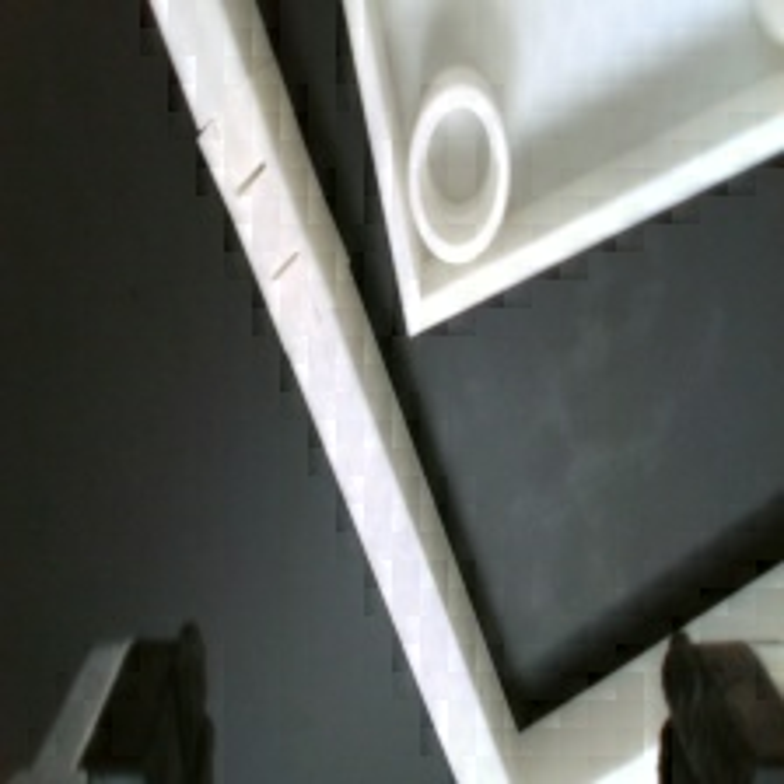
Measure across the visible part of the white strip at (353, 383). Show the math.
Real size ≈ 3.4 cm
Edges: (307, 401), (386, 372)
Size in pixels = √((386 - 307)² + (401 - 372)²) = 84 px
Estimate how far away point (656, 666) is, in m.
0.23
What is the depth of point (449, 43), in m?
0.19
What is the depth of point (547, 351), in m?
0.22
